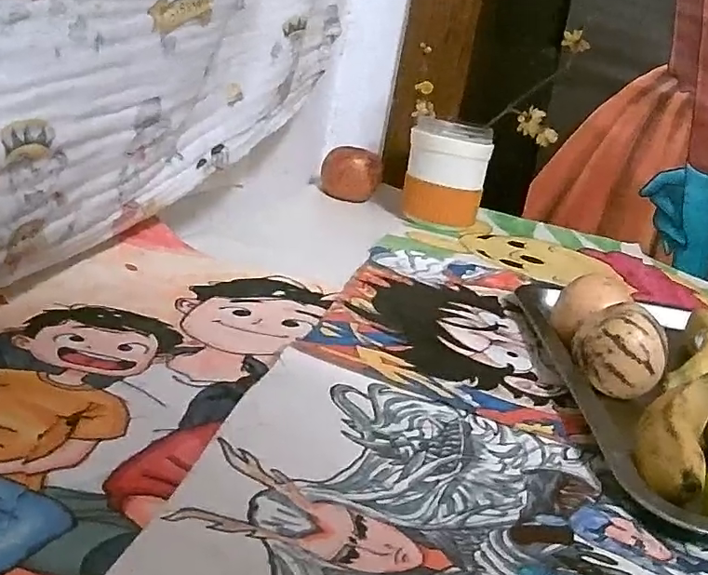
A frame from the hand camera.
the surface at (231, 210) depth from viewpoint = 57 centimeters
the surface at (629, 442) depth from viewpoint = 30 centimeters
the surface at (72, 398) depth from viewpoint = 24 centimeters
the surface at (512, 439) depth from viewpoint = 28 centimeters
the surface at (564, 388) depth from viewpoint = 35 centimeters
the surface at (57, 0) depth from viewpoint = 26 centimeters
